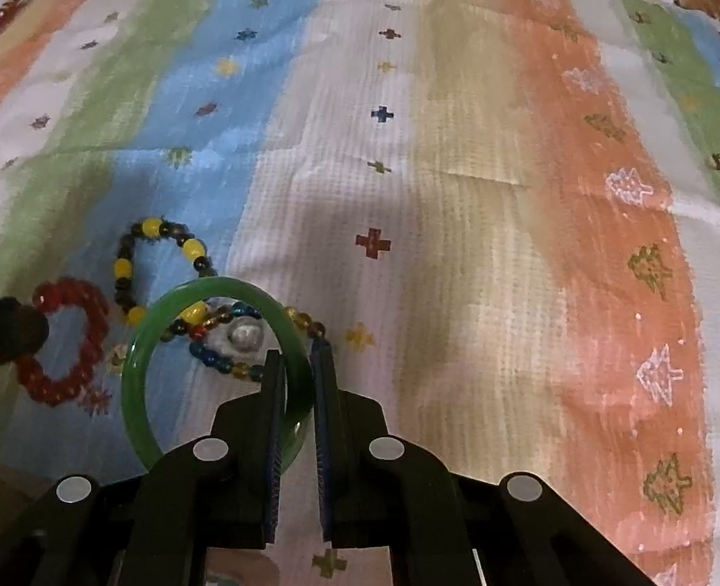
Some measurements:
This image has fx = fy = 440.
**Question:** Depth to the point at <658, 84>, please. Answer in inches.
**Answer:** 13.6 in or so.

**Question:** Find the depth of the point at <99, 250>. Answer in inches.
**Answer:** Its depth is about 9.9 in.

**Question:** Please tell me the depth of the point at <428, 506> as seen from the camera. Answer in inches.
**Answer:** Roughly 2.7 in from the viewpoint.

